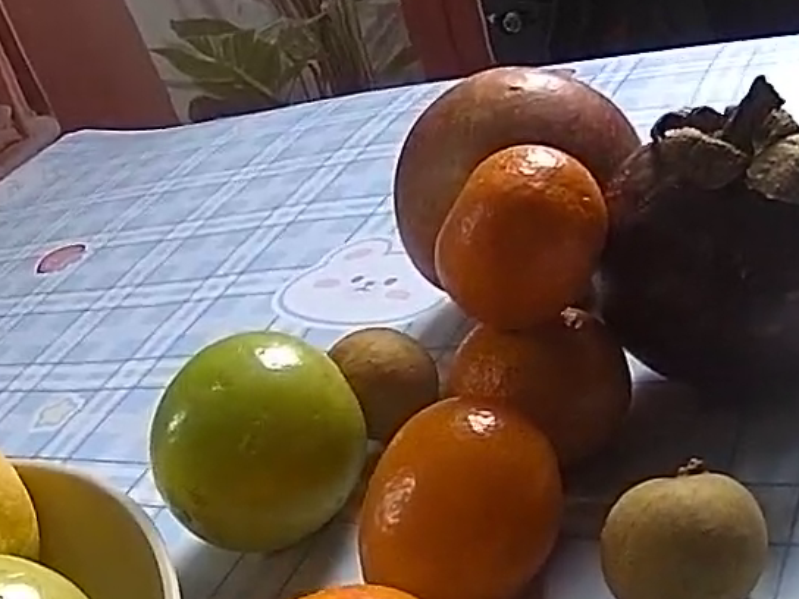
Q: If the photo is cropped starting at the upper edge, would the green fruit @ (260, 447) be removed before the yellow-green fruit @ (685, 546)?
A: yes
Q: In standard image coordinates, where y grows downward, which of the green fruit @ (260, 447) or the yellow-green fruit @ (685, 546) has the larger y value?
A: the yellow-green fruit
Q: If the green fruit @ (260, 447) had been mistakenly moved to exactly where the yellow-green fruit @ (685, 546) is, which way would it need to go back in the image, right or left?
A: left
Q: If the image were wrongly displayed as its mirror image, which way would one look from the green fruit @ (260, 447) to find the yellow-green fruit @ (685, 546), right or left?
A: left
